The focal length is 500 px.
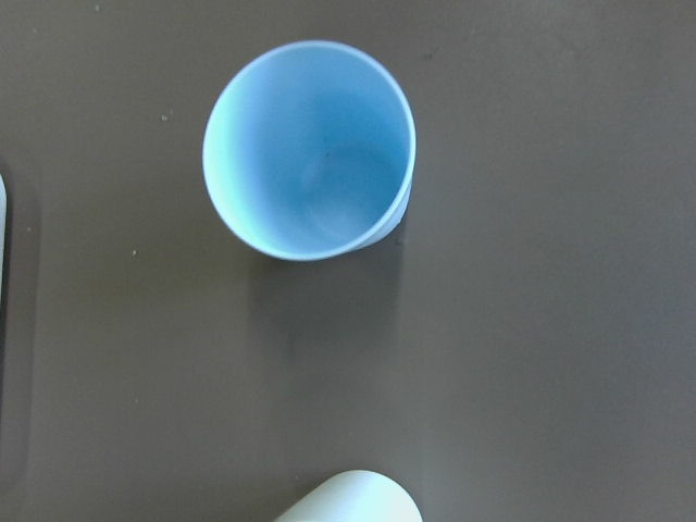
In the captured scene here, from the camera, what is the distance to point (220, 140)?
0.593 feet

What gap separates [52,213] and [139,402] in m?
0.12

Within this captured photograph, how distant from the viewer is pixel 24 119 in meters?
0.29

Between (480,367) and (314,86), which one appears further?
(480,367)

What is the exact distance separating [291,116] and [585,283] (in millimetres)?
146

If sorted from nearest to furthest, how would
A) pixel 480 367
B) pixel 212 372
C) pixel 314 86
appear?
pixel 314 86 → pixel 480 367 → pixel 212 372

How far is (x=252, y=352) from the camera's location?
0.25 metres

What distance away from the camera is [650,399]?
0.21m

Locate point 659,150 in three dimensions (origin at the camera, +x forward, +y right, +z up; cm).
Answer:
(21.5, 13.3, 4.7)

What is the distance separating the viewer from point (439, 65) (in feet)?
0.78

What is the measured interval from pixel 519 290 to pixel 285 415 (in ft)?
0.41

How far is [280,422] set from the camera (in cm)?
24.4

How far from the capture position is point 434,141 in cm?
23.6

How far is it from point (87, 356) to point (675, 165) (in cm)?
29.9

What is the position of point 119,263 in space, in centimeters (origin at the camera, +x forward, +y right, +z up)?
(26.9, -12.3, -0.2)

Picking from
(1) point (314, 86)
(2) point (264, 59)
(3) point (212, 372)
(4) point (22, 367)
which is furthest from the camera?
(4) point (22, 367)

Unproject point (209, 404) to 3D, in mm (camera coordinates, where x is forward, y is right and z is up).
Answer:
(252, -70, -73)

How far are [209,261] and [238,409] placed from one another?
0.08m

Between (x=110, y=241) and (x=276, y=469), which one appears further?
(x=110, y=241)

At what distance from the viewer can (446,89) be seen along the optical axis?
0.24 meters

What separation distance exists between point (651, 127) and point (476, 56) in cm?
8.3

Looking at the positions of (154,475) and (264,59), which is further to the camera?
(154,475)

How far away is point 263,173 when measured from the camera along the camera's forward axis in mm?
213
